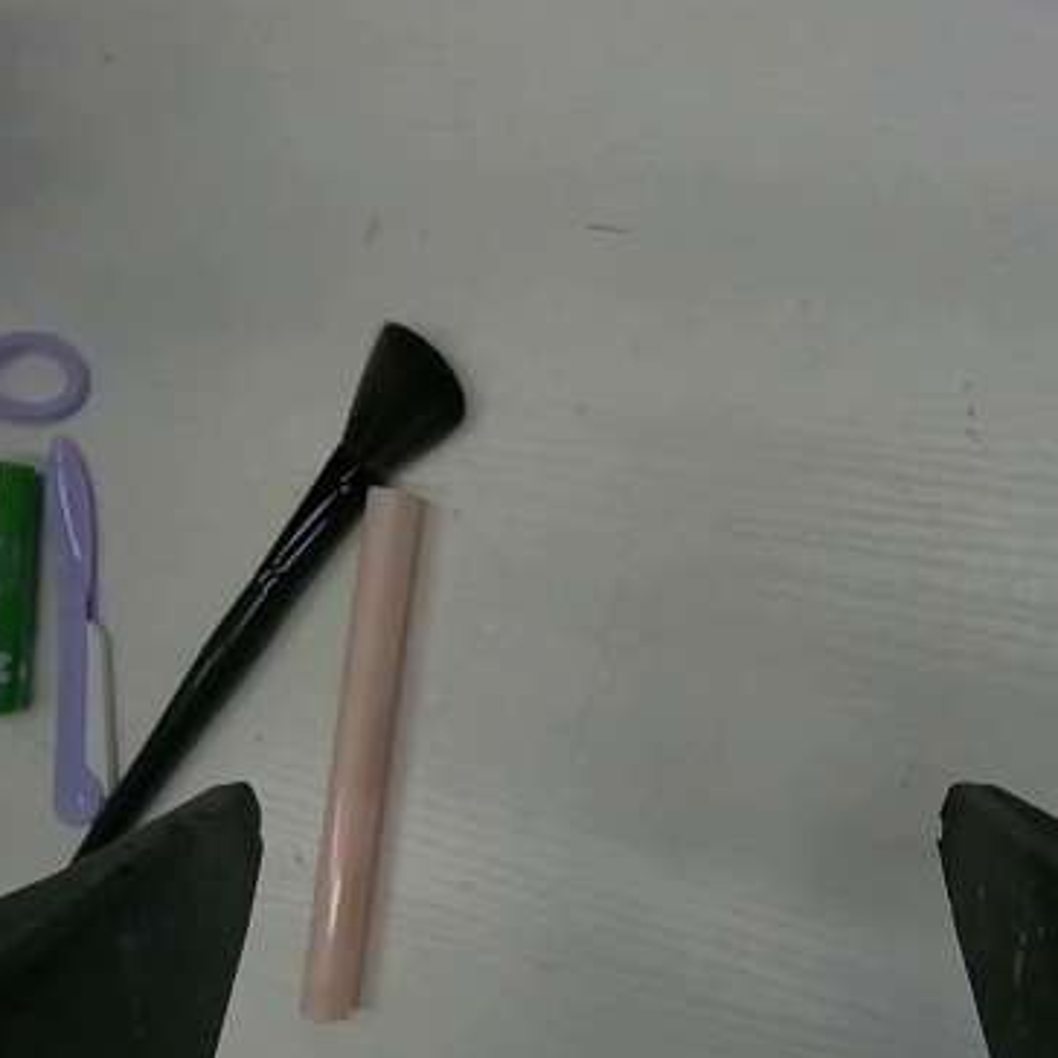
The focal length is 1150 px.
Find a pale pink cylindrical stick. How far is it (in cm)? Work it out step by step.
Location: (390, 530)
Endpoints: (328, 1018), (395, 493)
Size in the image = sqrt((395 - 328)**2 + (1018 - 493)**2) = 529 px
Real size ~ 12.7 cm
Distance = focal length * real size / size in the image = 1150 * 12.7 / 529 = 27.6 cm
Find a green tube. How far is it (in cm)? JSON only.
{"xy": [1, 495], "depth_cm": 30.1}
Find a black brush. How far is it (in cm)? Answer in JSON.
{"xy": [408, 399], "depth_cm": 27.4}
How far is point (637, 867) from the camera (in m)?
0.262
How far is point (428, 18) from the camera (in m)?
0.288
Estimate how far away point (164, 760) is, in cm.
29.4
